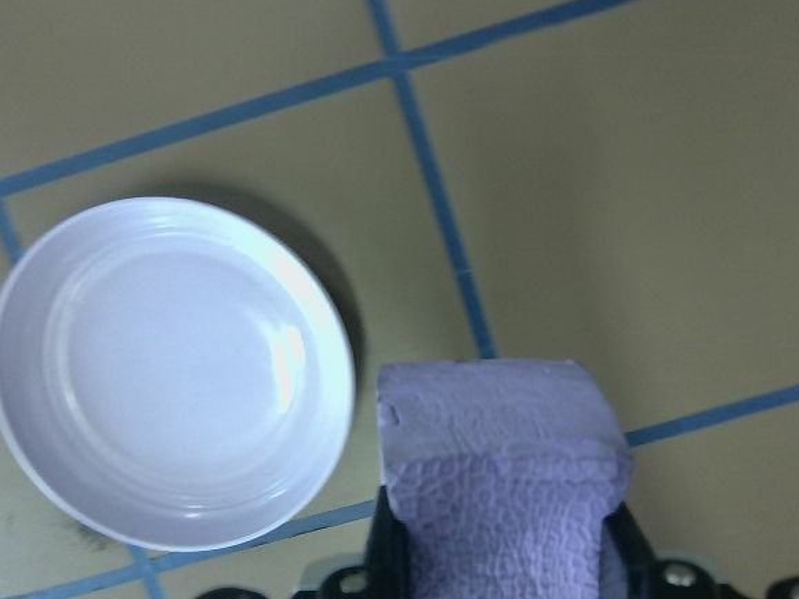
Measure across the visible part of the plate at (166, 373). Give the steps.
True size ~ 19.9 cm
Edges: (178, 199), (178, 551)
Size in the image = 551 - 199 = 352 px
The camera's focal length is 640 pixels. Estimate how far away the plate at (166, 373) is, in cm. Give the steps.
Depth = focal length * true size / size in the image = 640 * 19.9 / 352 = 36.2 cm
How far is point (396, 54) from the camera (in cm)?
34.0
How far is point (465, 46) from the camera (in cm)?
33.9
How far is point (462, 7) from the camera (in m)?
0.336
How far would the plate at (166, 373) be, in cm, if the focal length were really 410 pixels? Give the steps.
Depth = focal length * true size / size in the image = 410 * 19.9 / 352 = 23.2 cm
